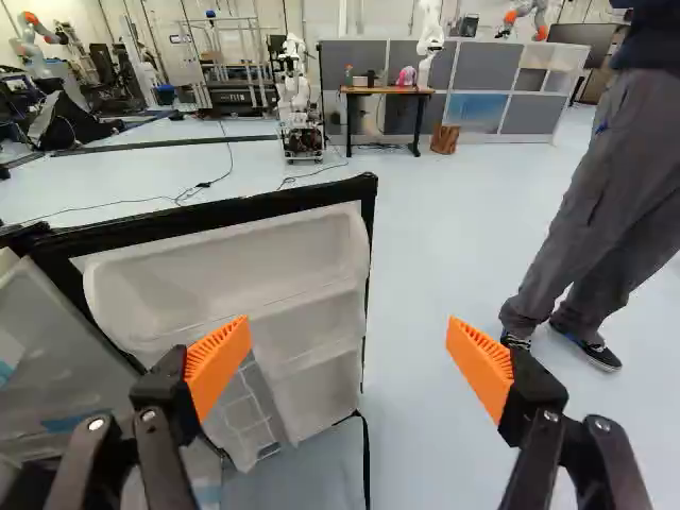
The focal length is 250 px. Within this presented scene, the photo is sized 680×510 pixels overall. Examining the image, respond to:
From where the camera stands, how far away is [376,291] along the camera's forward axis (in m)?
1.357

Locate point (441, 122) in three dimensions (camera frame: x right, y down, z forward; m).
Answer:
(1.233, -1.934, 3.418)

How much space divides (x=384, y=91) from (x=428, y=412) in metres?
3.045

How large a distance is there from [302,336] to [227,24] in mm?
7185

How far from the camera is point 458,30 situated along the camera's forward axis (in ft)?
9.791

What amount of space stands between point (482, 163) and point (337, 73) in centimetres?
207.1

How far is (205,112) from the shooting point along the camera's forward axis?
5.003 meters

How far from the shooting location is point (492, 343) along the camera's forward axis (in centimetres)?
14.8

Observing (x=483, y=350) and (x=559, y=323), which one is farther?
(x=559, y=323)

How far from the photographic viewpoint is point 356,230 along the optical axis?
0.427 metres

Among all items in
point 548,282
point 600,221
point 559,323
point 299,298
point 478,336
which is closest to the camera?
point 478,336

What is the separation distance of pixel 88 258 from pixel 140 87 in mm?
7609

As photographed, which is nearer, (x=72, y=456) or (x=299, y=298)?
(x=72, y=456)

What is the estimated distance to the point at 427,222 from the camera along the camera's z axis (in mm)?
1936

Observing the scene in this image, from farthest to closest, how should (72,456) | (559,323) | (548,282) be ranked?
(559,323), (548,282), (72,456)

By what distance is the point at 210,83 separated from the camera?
4.876 m

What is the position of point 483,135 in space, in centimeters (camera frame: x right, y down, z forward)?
(187.7, -182.9, 354.3)

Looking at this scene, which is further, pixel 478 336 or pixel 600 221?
pixel 600 221

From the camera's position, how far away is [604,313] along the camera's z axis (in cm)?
98.9

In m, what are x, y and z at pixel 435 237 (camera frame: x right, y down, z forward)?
(0.593, -0.196, 1.776)

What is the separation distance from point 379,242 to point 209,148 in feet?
10.349

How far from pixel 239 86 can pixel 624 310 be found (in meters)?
6.265

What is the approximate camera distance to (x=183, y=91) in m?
5.216
